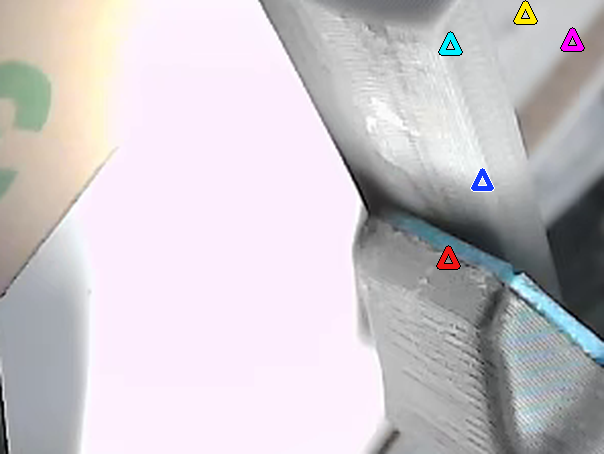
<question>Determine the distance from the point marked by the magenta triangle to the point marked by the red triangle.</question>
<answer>157.1 cm</answer>
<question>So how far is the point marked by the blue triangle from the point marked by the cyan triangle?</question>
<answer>2.4 cm</answer>
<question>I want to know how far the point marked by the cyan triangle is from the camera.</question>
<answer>11.1 cm</answer>
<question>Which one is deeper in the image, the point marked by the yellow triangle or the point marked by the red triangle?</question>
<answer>The point marked by the yellow triangle</answer>
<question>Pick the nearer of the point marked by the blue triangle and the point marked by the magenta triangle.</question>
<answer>The point marked by the blue triangle</answer>
